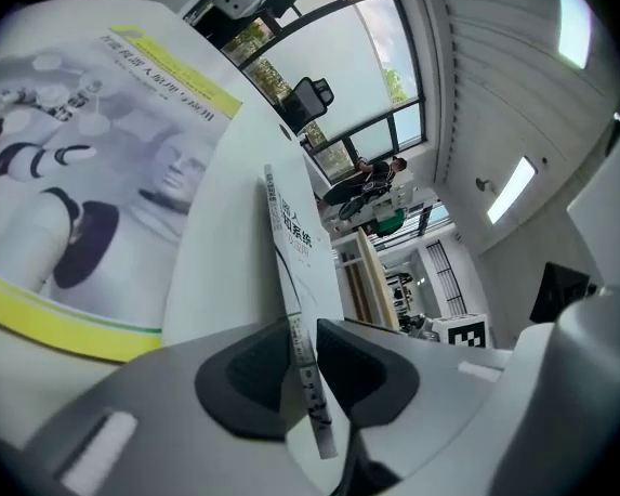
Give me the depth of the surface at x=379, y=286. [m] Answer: 1.150
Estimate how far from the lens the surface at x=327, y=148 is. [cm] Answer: 246.3
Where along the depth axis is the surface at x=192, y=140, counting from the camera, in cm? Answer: 9.0
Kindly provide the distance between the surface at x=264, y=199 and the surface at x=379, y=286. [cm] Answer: 117.7
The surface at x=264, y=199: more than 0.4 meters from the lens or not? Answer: no
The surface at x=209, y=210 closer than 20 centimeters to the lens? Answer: yes
